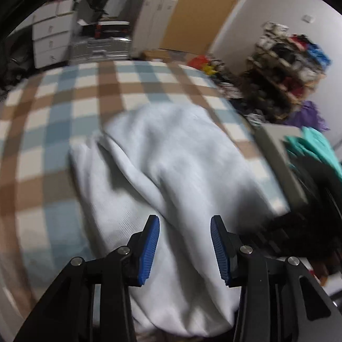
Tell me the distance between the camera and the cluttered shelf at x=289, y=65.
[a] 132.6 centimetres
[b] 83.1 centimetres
b
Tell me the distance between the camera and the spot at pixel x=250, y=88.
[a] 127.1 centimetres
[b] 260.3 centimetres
a
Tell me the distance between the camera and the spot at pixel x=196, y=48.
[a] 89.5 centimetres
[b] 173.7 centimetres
b
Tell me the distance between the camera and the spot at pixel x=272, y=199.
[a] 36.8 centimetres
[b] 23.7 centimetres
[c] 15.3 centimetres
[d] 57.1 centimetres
a
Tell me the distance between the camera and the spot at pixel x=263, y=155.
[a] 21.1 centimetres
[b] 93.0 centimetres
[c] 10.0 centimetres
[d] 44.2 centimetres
d
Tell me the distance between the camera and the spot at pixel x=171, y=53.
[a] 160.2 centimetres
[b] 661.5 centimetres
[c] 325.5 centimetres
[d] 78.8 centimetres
a
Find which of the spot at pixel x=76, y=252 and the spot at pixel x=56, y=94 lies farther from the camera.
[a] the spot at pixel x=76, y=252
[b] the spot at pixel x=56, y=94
b
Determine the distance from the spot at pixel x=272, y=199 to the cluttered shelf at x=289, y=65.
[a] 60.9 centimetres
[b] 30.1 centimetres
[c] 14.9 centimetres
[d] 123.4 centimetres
d
